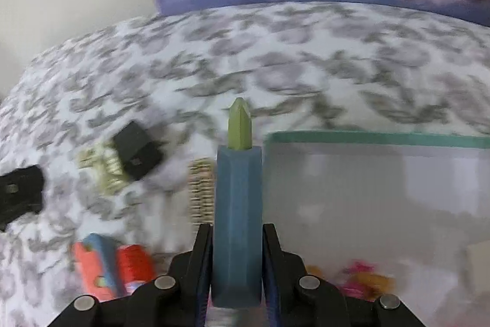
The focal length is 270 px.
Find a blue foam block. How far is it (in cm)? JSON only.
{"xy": [236, 283], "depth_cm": 9.0}
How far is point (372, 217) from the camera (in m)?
0.185
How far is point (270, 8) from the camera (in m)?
0.355
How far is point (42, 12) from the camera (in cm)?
49.7
